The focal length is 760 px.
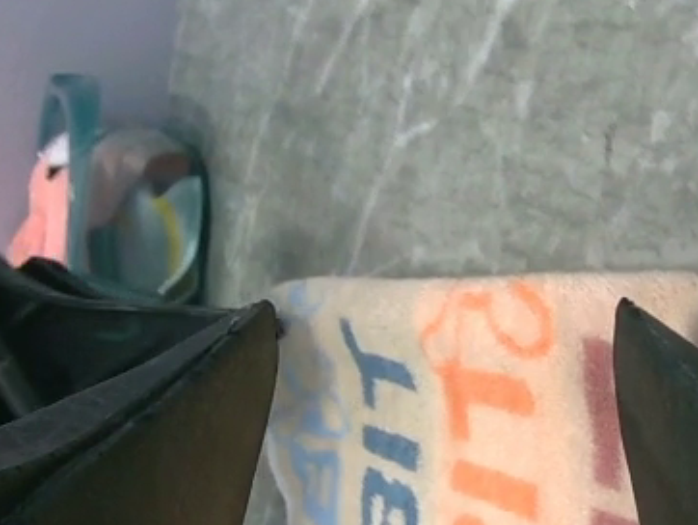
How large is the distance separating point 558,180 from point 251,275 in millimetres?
256

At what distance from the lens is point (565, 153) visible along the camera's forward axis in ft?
0.645

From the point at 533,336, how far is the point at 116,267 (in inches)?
14.65

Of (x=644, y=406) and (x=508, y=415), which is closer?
(x=644, y=406)

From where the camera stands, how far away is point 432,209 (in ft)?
0.847

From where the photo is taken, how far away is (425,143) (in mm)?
263

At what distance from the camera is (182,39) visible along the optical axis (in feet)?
1.941

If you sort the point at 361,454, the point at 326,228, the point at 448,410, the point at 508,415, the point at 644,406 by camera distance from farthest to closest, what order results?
the point at 326,228 > the point at 361,454 > the point at 448,410 > the point at 508,415 > the point at 644,406

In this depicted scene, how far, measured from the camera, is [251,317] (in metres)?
0.138

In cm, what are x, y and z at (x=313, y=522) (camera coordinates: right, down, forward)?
(-1.4, 10.7, 32.3)

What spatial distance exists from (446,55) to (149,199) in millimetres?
297

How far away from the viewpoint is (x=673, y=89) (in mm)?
163

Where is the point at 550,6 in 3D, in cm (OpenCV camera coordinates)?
(5.6, -7.1, 20.2)

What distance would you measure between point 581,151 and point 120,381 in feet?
0.427

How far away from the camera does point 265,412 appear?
0.142 metres

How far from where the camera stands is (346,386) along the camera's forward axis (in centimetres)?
29.2

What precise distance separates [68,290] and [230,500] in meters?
0.242

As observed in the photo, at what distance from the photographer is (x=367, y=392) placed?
0.914 feet

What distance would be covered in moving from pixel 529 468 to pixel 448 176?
0.325 ft

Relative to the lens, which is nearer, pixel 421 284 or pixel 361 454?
pixel 421 284

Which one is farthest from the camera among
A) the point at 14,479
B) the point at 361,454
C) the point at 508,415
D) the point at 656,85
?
the point at 361,454

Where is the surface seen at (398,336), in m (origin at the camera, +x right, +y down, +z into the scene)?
(0.017, 0.024, 0.253)

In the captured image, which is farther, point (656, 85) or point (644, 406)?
point (656, 85)
